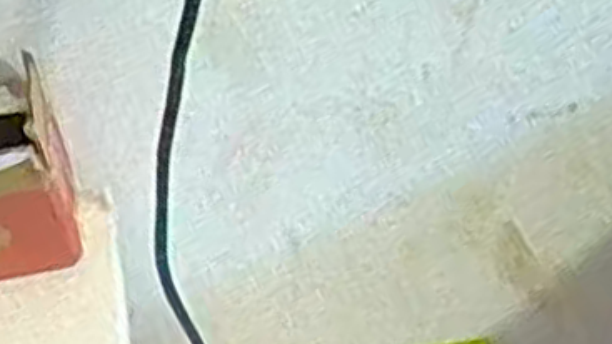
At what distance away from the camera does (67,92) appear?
63.5 cm

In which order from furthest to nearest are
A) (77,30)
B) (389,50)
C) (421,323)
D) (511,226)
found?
1. (421,323)
2. (511,226)
3. (389,50)
4. (77,30)

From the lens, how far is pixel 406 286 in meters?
0.855

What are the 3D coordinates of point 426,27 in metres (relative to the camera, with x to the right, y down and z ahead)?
(0.071, -0.086, 0.667)

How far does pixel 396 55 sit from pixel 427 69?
22 mm

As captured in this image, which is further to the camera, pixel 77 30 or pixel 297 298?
pixel 297 298

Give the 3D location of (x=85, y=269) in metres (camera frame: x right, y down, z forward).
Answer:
(-0.129, 0.057, 0.648)

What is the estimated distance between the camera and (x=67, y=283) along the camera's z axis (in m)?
0.644

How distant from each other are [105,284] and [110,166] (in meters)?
0.072

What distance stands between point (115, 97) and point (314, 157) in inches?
6.85

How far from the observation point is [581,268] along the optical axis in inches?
39.61

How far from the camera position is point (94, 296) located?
0.650m

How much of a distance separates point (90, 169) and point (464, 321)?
0.351 metres

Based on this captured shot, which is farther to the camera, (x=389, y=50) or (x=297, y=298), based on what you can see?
(x=297, y=298)

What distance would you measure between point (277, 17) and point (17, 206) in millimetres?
186

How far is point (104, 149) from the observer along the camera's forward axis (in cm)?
66.1

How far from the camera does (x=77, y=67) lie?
2.033ft

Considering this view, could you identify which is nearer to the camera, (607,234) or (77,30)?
(77,30)

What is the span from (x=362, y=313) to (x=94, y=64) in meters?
0.348

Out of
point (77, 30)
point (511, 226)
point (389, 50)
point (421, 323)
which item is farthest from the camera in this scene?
point (421, 323)

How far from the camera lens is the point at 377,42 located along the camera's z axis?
67.7 cm

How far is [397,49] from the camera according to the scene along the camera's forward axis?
67.9 centimetres

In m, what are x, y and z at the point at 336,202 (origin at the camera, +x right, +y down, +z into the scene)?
(0.021, 0.022, 0.791)
